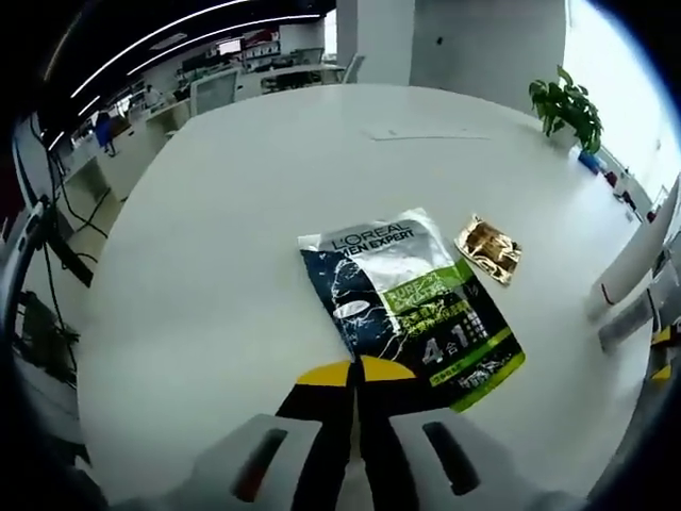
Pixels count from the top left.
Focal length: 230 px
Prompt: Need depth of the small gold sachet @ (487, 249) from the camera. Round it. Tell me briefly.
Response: 17 cm from the camera.

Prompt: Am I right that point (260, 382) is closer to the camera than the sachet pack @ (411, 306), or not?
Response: Yes.

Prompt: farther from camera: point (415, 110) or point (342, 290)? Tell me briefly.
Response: Point (415, 110) is more distant.

